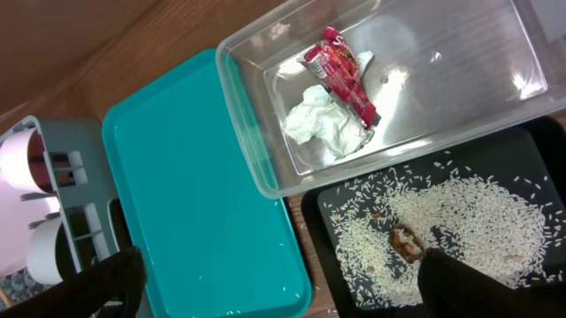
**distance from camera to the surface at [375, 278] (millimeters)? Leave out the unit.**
362

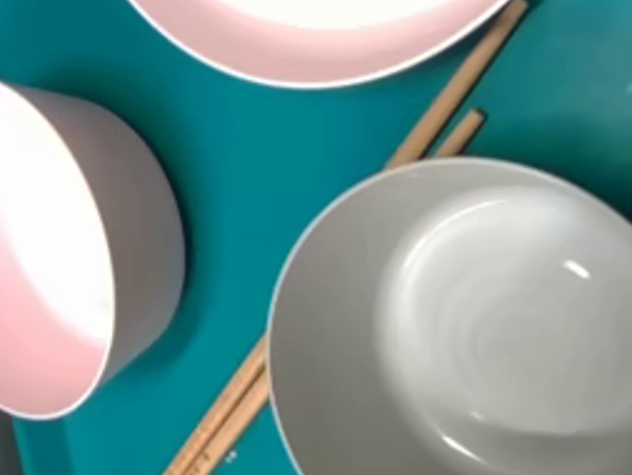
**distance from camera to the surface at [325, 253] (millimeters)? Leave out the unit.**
218

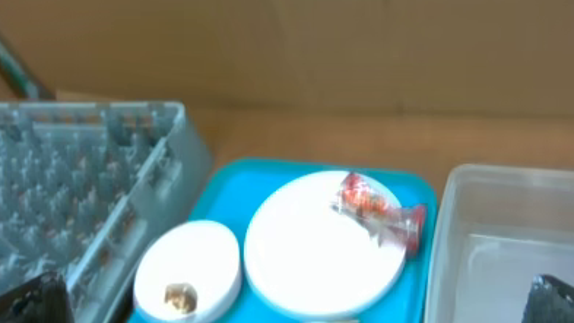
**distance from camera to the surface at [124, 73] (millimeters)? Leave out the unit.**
833

